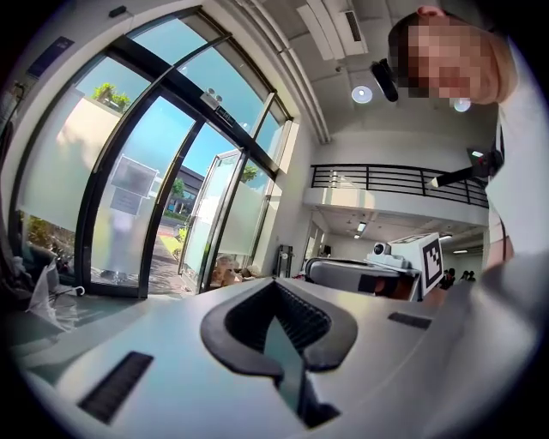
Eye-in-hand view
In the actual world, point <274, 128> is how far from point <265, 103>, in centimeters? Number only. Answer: 58.9
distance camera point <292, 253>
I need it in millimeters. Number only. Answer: 2855
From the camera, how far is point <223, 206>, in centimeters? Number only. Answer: 176.4
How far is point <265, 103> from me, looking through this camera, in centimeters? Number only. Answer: 201.1
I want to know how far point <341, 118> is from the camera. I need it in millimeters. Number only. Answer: 2961
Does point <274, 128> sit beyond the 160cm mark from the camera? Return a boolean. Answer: True
